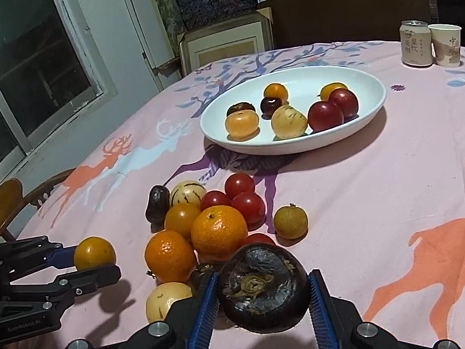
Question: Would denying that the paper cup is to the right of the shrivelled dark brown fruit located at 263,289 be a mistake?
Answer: yes

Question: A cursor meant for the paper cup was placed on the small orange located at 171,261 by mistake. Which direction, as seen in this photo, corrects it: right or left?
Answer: right

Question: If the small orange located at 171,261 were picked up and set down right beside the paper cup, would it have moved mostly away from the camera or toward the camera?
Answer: away from the camera

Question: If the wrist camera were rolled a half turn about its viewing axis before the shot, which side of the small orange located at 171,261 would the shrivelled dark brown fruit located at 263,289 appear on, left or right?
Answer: left

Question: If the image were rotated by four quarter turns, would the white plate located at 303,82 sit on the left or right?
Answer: right

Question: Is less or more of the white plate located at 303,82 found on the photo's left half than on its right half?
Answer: less

